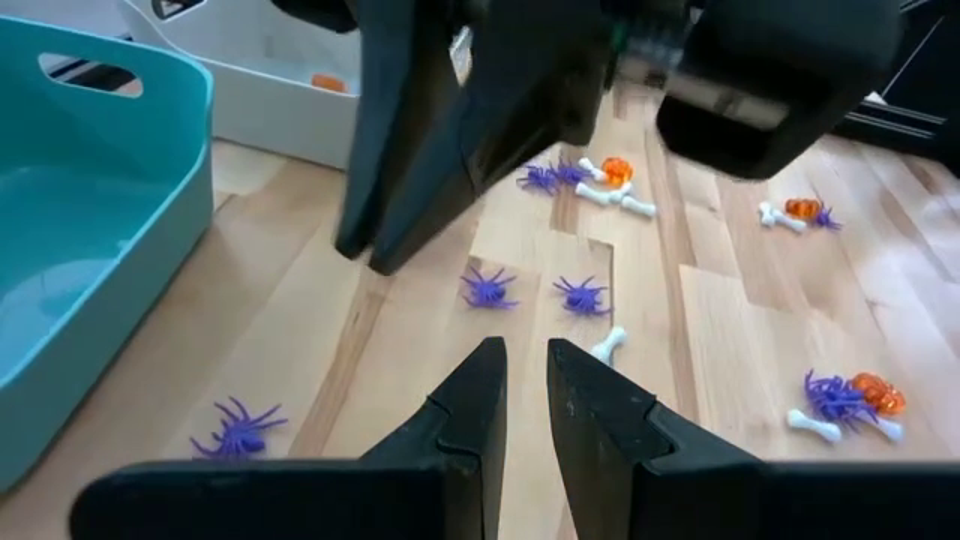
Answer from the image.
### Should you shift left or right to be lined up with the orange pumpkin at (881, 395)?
The orange pumpkin at (881, 395) lies to the gripper's right.

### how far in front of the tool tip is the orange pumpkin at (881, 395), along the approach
Projected onto the approach axis, the distance from the fingertips to the orange pumpkin at (881, 395) comes to 12.1 centimeters.

